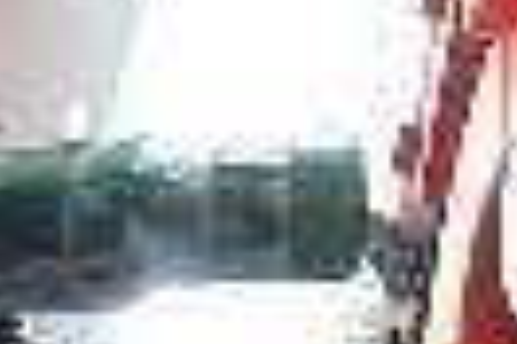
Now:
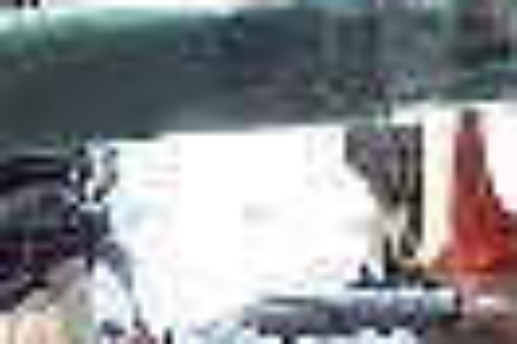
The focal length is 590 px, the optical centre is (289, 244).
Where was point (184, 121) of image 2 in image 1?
moved
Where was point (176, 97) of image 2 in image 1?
moved
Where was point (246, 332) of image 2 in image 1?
out of view
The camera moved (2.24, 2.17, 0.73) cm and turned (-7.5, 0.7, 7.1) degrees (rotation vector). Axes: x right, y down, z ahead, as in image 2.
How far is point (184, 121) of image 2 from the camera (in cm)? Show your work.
Same point in image 1: it moved, so can't triangulate
Depth ≈ 11.9 cm
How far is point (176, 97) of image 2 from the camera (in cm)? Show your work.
Same point in image 1: it moved, so can't triangulate
Depth ≈ 11.6 cm
